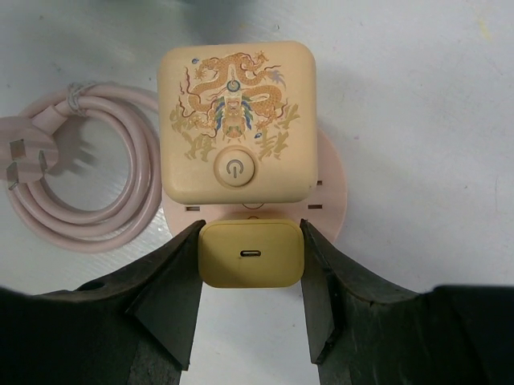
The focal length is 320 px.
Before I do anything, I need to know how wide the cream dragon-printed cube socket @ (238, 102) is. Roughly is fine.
About 5 centimetres.

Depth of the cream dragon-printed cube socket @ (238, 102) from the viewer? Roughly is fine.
Looks like 10 centimetres.

